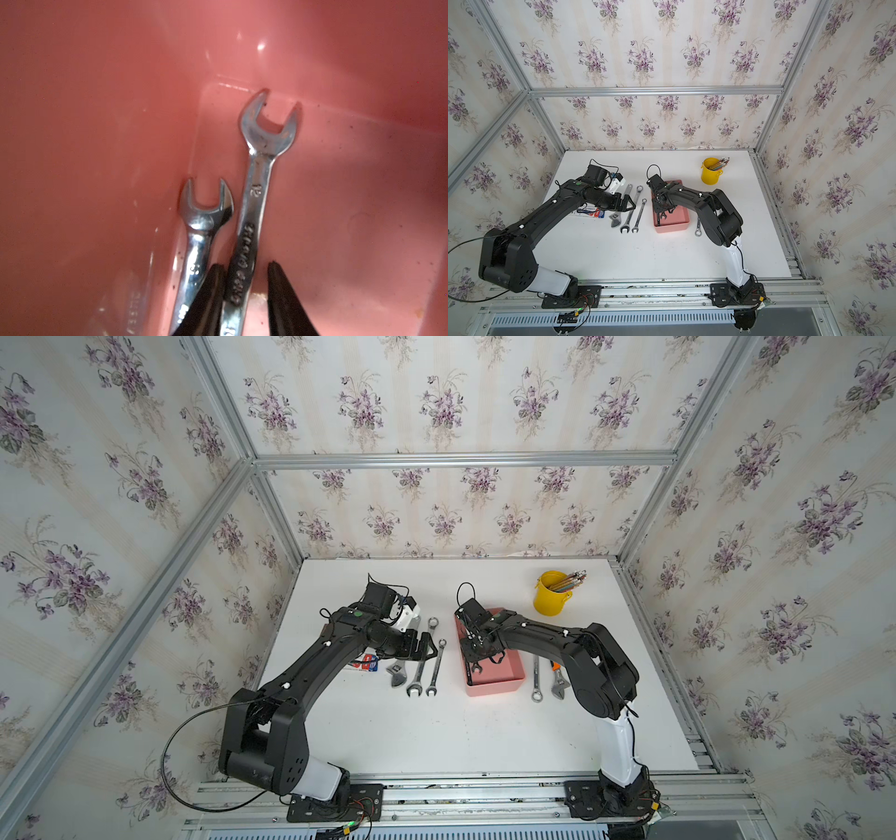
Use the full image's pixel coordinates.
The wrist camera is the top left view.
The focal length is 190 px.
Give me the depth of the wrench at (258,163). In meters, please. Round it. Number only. 0.09
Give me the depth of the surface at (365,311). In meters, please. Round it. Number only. 0.09
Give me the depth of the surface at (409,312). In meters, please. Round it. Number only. 0.09
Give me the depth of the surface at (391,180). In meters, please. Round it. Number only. 0.08
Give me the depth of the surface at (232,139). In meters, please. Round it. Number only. 0.09
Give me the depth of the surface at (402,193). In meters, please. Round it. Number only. 0.08
